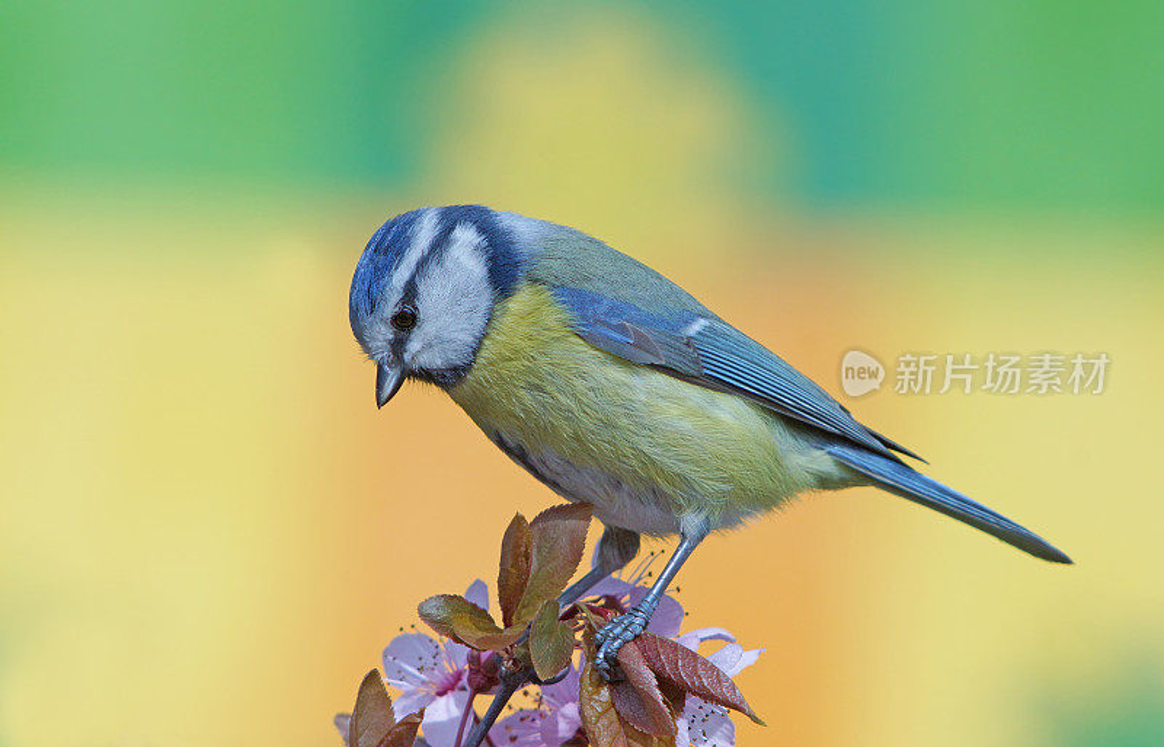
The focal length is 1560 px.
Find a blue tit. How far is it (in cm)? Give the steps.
Position in the image: (617, 386)
Edge pixels: (361, 264), (1065, 561)
Apparent size = √((1065 − 361)² + (561 − 264)²) = 764 px
Real size ≈ 11.3 cm
Depth = focal length × real size / apparent size = 1560 × 11.3 / 764 = 23.1 cm
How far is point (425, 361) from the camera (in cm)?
22.7
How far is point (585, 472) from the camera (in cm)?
22.6
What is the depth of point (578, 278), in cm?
23.7
